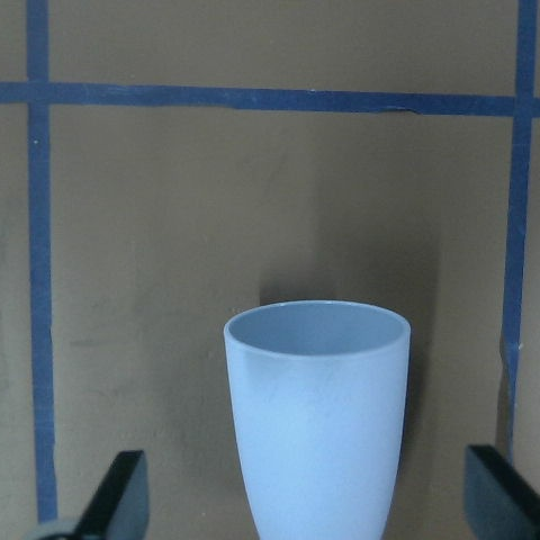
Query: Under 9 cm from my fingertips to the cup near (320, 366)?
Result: yes
